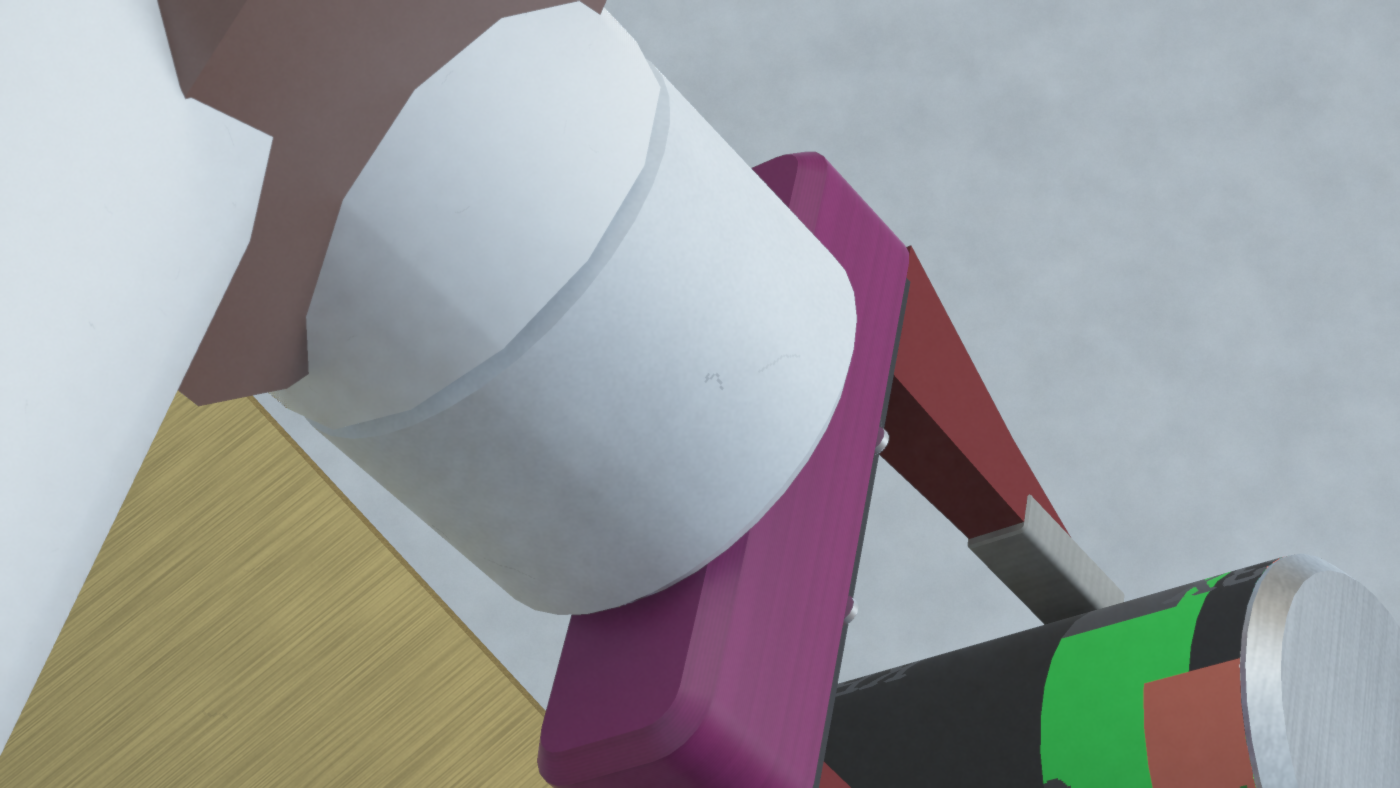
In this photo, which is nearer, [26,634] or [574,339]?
[26,634]

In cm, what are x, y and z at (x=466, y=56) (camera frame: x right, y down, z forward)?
(-3.0, -4.3, 33.3)

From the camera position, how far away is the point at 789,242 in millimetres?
378

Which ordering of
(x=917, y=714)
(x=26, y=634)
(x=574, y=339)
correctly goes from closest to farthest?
(x=26, y=634) → (x=574, y=339) → (x=917, y=714)

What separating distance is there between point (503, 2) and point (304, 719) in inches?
15.27

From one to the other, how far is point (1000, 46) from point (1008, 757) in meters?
1.283

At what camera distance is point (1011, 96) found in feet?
5.465

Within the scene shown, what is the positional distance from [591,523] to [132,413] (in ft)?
0.348

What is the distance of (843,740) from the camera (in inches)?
18.34

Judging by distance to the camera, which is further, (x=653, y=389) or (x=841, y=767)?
(x=841, y=767)

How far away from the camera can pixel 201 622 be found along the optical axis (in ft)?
2.301

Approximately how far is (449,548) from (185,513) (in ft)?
2.681

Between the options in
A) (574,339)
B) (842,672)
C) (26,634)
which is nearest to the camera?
(26,634)

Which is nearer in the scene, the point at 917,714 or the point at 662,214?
the point at 662,214

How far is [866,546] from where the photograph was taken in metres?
1.531

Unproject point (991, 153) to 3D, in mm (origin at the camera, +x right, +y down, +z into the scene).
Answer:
(183, -151, 1648)

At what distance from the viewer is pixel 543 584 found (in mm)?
380

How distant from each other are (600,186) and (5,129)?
0.104m

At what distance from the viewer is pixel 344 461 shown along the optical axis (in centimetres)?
155.4

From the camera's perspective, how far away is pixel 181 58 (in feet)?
0.929

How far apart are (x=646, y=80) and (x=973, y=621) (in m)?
1.175

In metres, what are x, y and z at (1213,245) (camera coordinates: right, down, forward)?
(0.317, -0.092, 1.619)

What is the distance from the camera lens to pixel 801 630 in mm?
384
